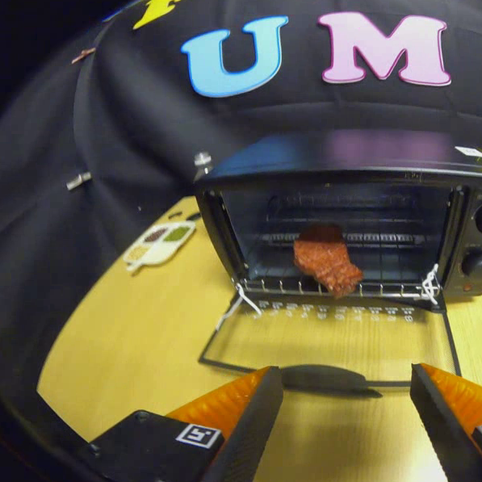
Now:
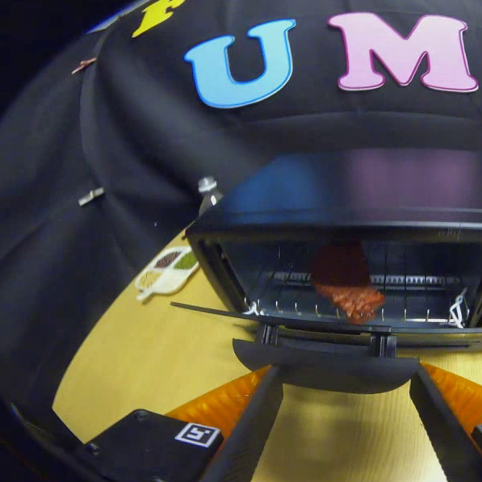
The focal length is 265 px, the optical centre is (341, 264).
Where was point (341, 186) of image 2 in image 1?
[327, 150]
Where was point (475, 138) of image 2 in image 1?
[446, 128]
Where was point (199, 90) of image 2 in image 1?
[193, 79]
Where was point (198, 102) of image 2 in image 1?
[190, 90]
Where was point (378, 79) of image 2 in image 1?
[359, 73]
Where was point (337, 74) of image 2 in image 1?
[322, 68]
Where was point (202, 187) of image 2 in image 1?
[198, 161]
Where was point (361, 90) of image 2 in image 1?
[342, 83]
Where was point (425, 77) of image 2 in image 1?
[402, 72]
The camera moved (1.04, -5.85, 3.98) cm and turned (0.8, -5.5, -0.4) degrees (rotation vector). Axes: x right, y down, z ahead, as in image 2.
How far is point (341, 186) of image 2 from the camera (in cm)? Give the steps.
Same point in image 1: (327, 150)
Lens distortion: too large to triangulate
Depth ~ 22.5 cm
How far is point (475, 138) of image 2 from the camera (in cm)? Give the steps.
Same point in image 1: (446, 128)
Lens distortion: too large to triangulate
Depth ~ 55.4 cm
